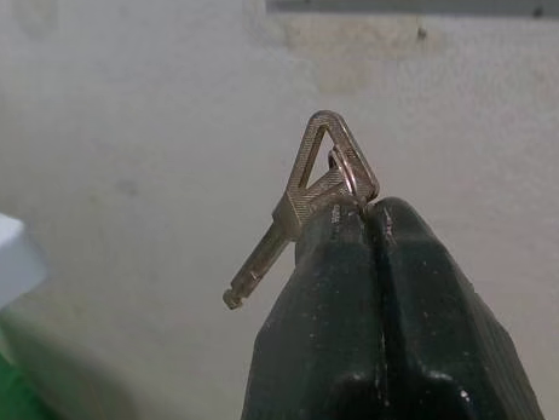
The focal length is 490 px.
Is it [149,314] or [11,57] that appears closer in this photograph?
[11,57]

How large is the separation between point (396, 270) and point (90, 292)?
1.988 feet

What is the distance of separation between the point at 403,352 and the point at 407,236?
0.073 feet

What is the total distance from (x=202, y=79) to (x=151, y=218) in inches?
6.60

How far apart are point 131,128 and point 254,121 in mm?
138

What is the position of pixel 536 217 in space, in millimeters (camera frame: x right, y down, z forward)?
(124, 4, 227)

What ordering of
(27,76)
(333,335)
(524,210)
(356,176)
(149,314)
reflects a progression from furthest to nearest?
(149,314)
(27,76)
(524,210)
(356,176)
(333,335)

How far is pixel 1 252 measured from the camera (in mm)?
330

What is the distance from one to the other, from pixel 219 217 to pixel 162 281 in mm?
141

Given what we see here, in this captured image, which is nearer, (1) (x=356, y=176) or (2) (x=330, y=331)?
(2) (x=330, y=331)

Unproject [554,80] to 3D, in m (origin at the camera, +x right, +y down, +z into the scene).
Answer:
(0.115, -0.054, 0.194)

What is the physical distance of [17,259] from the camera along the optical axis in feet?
1.113

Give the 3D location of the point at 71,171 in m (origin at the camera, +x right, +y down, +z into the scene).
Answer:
(-0.206, -0.039, 0.502)

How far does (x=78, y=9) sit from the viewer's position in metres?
0.375

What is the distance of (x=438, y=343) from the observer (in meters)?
0.060

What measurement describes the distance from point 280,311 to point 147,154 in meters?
0.362

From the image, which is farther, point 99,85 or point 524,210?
point 99,85

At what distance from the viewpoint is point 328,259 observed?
72 millimetres

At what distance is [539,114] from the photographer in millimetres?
205

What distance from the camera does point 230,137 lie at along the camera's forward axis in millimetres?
336

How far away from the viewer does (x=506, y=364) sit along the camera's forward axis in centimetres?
6.0

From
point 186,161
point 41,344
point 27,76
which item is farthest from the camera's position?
point 41,344

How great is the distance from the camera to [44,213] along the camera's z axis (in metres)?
0.590
